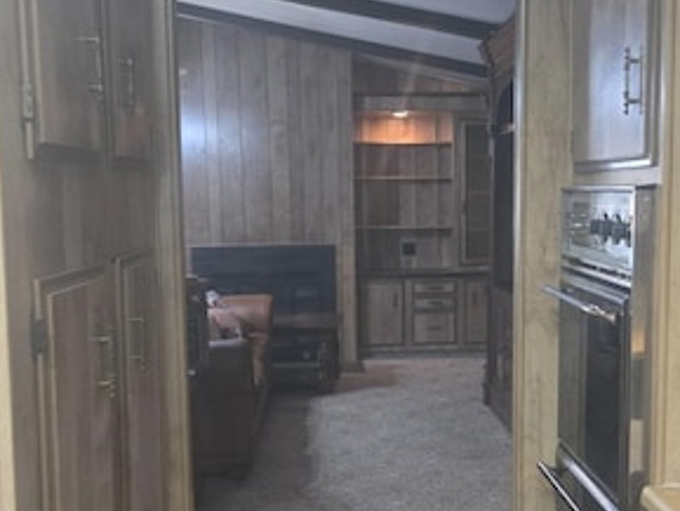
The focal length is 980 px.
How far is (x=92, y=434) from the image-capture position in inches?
72.4

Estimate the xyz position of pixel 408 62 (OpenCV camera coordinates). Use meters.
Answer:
(0.62, -1.70, 8.77)

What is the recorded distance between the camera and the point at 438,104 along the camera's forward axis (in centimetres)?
908

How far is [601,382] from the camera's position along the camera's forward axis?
7.14 ft

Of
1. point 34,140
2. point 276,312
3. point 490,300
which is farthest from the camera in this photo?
point 276,312

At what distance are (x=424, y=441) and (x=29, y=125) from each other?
189 inches

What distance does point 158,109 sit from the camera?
8.47 ft

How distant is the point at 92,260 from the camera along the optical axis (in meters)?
1.89

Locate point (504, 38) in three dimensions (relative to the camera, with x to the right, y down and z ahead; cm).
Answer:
(102, -133, 604)

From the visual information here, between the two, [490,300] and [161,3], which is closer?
[161,3]

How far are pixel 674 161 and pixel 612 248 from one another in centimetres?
29

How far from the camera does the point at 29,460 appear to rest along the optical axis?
1482mm

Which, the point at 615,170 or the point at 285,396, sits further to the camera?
the point at 285,396

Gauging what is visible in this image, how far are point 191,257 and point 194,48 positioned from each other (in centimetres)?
181

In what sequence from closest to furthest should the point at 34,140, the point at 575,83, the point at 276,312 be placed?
the point at 34,140 < the point at 575,83 < the point at 276,312

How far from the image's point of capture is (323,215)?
889cm

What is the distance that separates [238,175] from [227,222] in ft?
1.41

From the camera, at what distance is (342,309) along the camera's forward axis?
8730 millimetres

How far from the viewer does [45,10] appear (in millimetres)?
1581

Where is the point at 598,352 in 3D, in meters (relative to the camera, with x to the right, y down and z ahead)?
(0.59, 0.22, 2.19)

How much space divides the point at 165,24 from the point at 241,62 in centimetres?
637

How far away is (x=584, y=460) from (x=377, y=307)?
672 cm
